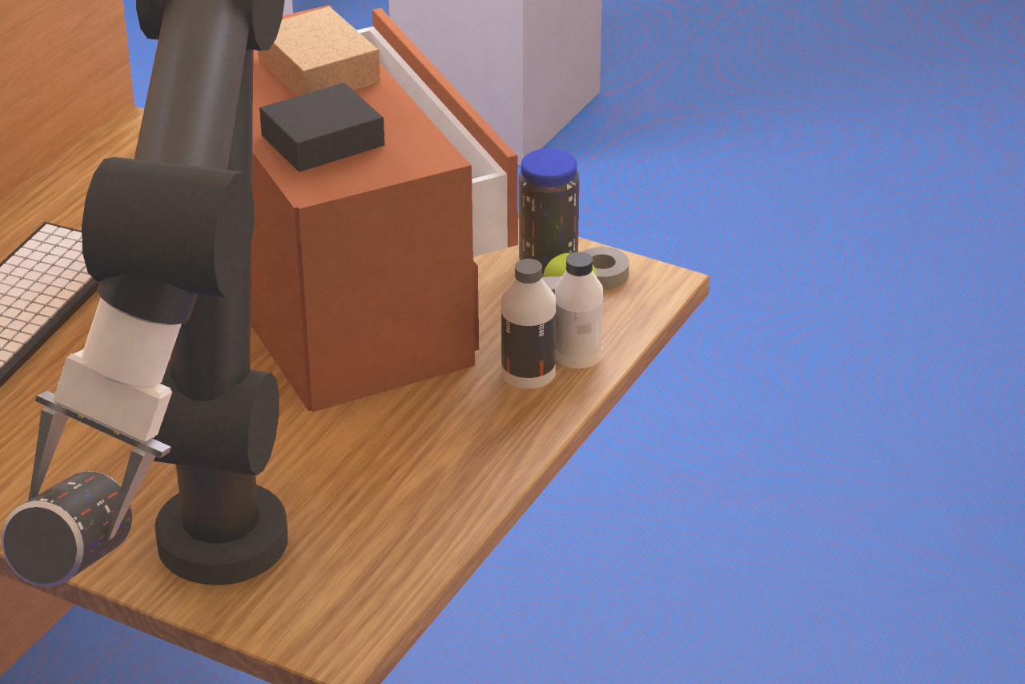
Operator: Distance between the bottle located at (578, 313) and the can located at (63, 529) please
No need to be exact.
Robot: Roughly 0.9 metres.
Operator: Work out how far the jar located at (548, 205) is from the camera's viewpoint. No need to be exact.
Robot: 2.8 metres, roughly.
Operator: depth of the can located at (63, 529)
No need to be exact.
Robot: About 2.0 metres.
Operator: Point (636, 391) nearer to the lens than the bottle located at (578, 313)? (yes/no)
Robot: No
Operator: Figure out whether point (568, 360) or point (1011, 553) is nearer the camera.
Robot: Point (568, 360) is the nearer one.
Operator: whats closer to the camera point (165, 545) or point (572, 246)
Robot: Should be point (165, 545).
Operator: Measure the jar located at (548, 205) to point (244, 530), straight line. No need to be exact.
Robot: It's about 0.6 metres.
